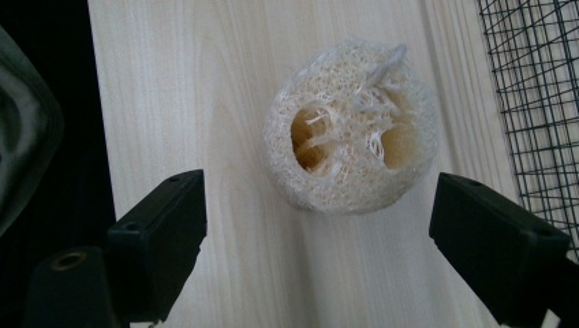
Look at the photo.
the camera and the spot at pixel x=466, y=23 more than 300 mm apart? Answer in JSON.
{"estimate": false}

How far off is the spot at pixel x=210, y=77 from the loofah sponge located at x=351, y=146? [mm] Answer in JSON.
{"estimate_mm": 112}

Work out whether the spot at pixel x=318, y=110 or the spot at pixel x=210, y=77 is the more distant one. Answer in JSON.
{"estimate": "spot at pixel x=210, y=77"}

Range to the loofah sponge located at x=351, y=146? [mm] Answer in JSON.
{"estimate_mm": 108}

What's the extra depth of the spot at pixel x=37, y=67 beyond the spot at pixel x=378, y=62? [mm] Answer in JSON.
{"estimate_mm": 162}

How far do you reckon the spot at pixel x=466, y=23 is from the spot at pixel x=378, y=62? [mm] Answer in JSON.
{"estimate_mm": 129}

